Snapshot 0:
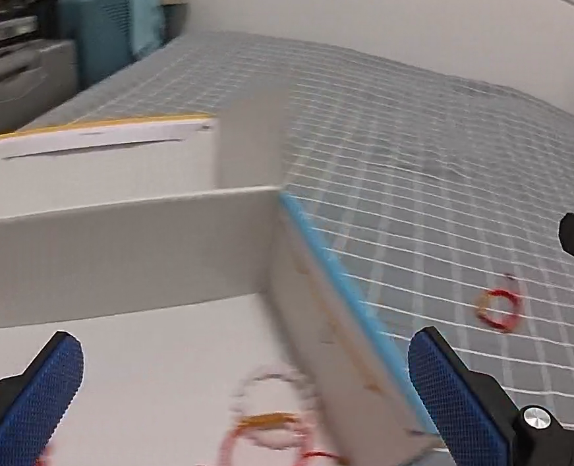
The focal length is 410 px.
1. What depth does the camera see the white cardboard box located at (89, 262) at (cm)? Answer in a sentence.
It's roughly 30.6 cm from the lens.
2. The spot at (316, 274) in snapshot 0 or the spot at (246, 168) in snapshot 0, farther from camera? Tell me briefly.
the spot at (246, 168) in snapshot 0
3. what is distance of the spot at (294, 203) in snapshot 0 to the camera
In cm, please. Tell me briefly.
Roughly 32.5 cm.
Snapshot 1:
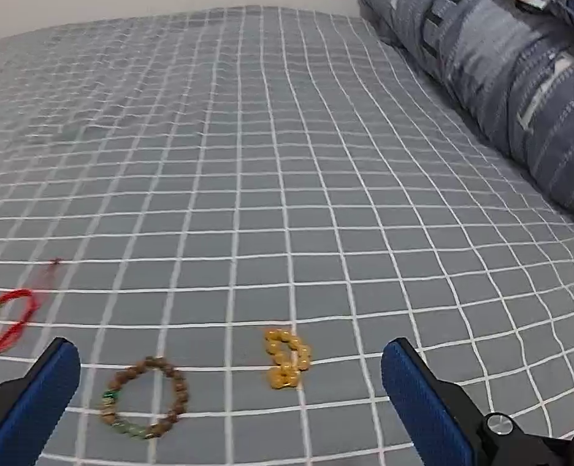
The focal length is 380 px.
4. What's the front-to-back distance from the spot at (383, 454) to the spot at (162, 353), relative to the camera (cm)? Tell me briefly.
Roughly 4.0 cm farther from the camera.
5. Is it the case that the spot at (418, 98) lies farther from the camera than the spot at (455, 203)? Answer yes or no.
Yes.
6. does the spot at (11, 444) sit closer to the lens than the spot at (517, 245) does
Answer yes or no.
Yes.
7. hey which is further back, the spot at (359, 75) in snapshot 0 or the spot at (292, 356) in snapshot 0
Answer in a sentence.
It would be the spot at (359, 75) in snapshot 0.
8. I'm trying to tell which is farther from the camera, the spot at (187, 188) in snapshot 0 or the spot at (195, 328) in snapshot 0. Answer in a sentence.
It's the spot at (187, 188) in snapshot 0.
